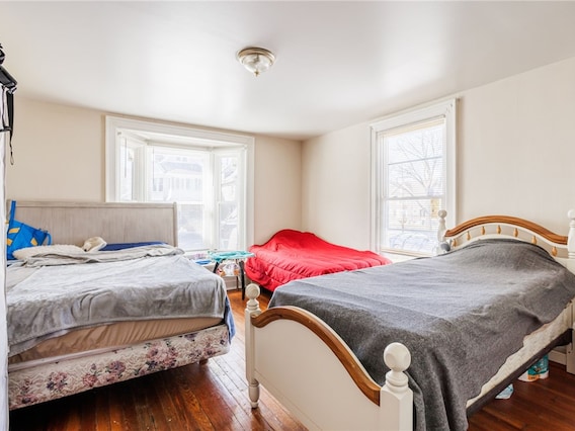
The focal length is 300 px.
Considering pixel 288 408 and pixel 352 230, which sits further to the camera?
pixel 352 230

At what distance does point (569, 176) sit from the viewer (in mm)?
2177

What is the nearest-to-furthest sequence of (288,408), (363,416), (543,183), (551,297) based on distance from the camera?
(363,416)
(288,408)
(551,297)
(543,183)

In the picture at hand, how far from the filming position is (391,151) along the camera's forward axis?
142 inches

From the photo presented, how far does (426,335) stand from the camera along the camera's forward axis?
107 centimetres

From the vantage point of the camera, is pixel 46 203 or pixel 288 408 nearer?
pixel 288 408

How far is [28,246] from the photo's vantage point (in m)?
3.06

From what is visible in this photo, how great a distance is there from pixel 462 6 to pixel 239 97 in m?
2.03

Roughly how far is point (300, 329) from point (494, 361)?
84 cm

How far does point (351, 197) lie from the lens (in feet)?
13.5

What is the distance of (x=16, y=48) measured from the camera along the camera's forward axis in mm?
2200

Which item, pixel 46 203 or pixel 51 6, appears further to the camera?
pixel 46 203

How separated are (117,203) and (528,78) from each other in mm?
4208

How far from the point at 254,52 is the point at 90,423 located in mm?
2466

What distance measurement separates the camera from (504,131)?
2537 mm

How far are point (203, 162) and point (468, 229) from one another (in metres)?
3.70

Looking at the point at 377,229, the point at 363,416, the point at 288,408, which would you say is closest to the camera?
the point at 363,416

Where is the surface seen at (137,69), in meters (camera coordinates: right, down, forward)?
(-1.20, -1.18, 2.49)

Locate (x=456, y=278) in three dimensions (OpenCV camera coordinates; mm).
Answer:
(1088, 408, 1903)

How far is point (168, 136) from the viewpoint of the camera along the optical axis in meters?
4.07

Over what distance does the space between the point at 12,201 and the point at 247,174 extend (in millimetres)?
2579

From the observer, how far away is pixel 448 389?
1022mm

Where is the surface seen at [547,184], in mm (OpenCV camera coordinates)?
(2047, -243, 2295)
